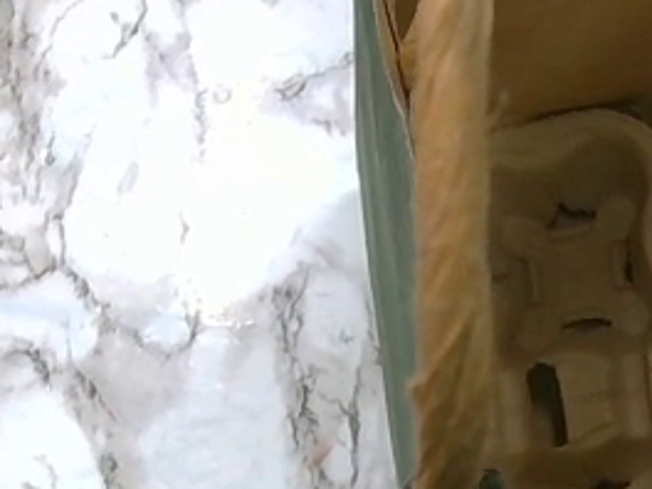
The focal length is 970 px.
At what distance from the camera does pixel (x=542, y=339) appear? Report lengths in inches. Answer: Approx. 13.2 in.
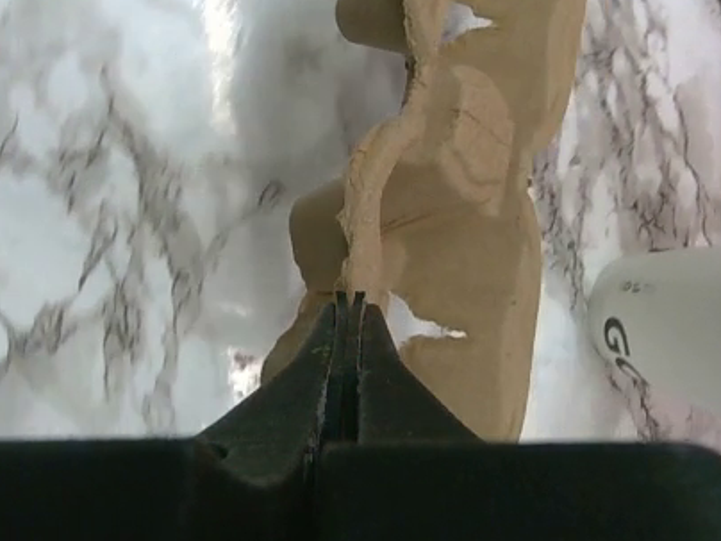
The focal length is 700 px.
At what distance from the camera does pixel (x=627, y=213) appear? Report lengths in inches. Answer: Approx. 13.8 in.
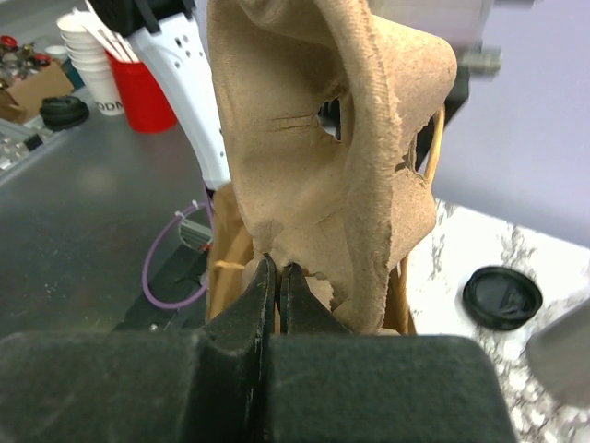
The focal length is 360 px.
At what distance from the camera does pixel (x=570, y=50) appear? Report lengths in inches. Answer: Approx. 19.0 in.
